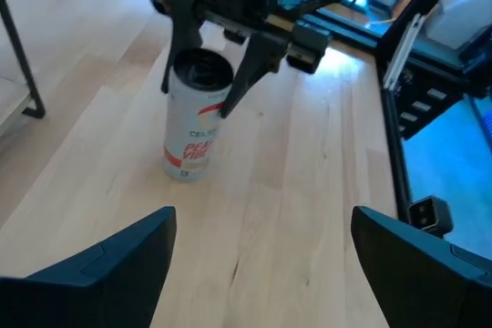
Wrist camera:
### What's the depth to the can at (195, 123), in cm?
It's about 27.9 cm away.

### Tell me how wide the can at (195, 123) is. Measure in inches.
Approximately 2.1 in.

